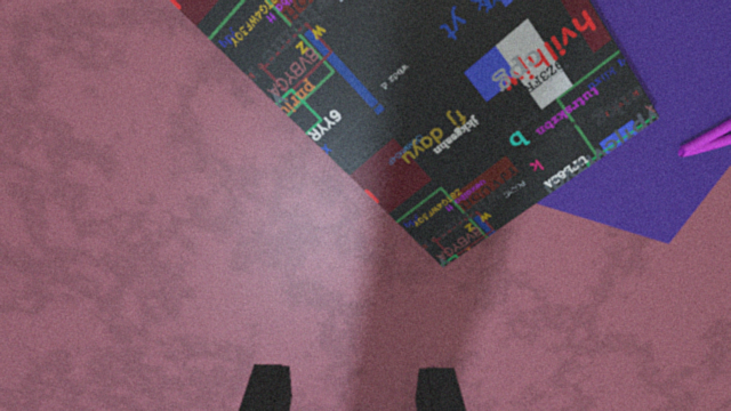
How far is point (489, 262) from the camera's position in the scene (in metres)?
0.30

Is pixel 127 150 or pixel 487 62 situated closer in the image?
pixel 487 62

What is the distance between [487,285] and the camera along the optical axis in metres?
0.31

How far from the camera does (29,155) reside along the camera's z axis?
25.6 cm

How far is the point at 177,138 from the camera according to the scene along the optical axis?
0.25 metres

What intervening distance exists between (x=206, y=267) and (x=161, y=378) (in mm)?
120

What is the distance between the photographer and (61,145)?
0.25 metres

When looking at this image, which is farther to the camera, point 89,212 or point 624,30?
point 89,212

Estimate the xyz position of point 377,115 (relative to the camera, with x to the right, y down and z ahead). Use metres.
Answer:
(0.006, -0.048, 0.236)

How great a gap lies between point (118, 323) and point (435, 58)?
0.935 ft

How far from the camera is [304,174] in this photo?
0.26m

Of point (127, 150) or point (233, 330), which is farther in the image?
point (233, 330)

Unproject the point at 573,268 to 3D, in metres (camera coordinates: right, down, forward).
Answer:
(0.143, 0.044, 0.301)

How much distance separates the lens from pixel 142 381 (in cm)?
34.8

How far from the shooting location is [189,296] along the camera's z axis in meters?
0.31

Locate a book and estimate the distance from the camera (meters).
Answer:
[440, 98], 0.232 meters

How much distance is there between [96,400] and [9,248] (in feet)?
0.49

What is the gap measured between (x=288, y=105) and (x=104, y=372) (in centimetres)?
26.9
